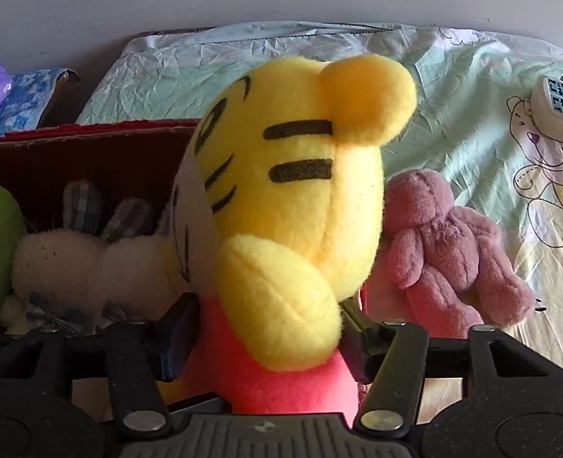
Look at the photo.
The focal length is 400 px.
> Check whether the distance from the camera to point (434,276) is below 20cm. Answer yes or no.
no
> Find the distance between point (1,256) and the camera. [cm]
21.0cm
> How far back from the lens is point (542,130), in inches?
15.8in
